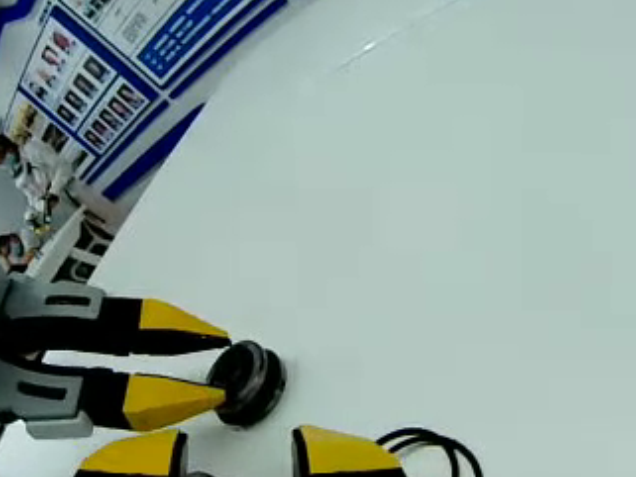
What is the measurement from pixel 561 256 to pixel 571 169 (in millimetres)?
46

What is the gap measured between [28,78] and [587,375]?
3.82 metres

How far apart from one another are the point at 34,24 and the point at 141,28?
3.170 ft

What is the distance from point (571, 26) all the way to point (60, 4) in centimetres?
308.3

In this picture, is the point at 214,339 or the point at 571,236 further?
the point at 214,339

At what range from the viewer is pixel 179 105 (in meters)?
2.77

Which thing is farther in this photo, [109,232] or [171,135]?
[171,135]

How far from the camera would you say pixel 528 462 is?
0.10 metres

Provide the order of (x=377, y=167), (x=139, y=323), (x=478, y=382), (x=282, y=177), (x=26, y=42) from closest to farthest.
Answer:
(x=478, y=382)
(x=139, y=323)
(x=377, y=167)
(x=282, y=177)
(x=26, y=42)

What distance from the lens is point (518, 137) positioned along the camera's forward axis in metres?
0.20

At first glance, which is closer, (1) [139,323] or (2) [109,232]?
(1) [139,323]

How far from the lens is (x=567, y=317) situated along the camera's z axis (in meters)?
0.13

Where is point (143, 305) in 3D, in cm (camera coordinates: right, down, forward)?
(-8.9, 3.5, 20.1)

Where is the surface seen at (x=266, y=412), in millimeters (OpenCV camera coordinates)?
(-23, 85, 191)

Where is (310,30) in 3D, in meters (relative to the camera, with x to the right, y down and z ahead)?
(-0.002, -0.405, 0.750)

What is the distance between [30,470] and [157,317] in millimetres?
327

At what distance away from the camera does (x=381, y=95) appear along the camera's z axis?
0.34 m

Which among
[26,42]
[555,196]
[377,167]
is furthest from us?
[26,42]

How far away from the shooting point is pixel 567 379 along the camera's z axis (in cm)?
11.4

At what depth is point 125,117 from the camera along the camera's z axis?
9.578ft

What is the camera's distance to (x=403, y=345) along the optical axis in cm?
17.1

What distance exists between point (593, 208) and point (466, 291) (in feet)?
0.21

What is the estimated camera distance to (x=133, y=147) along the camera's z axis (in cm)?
317.1
